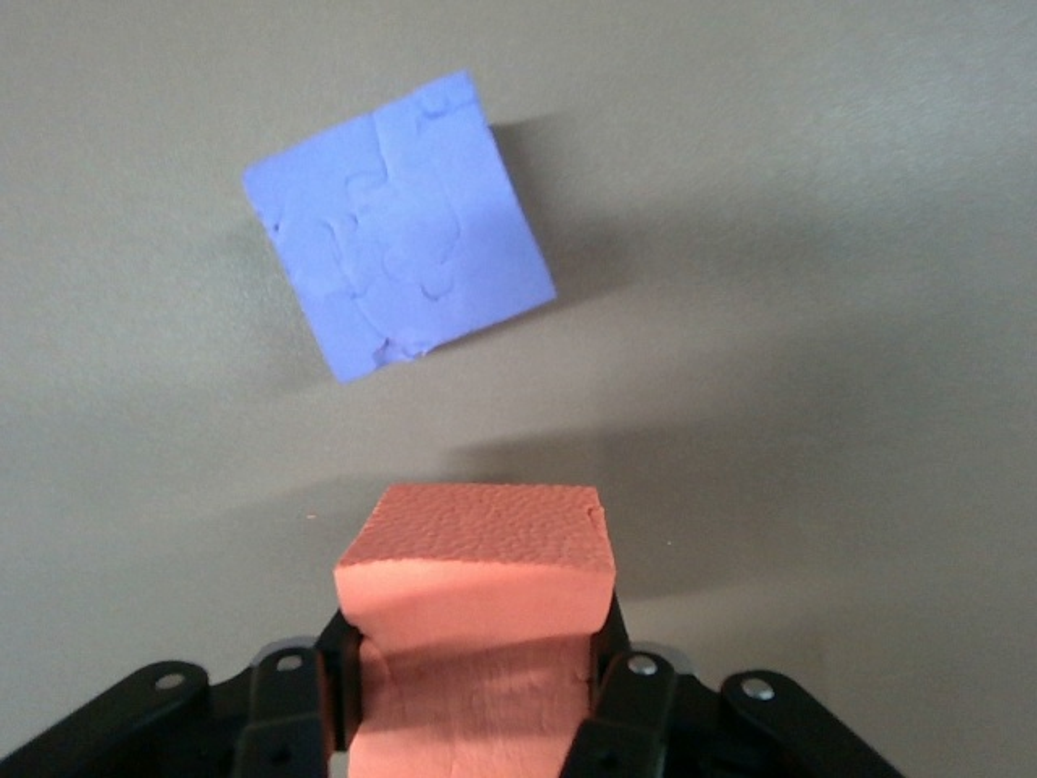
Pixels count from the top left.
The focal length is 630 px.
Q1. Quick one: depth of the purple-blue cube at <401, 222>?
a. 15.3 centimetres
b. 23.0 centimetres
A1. a

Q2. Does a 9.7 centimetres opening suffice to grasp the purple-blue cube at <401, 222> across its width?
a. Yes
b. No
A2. a

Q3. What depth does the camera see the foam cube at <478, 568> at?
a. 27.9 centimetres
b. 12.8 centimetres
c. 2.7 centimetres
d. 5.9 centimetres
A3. b

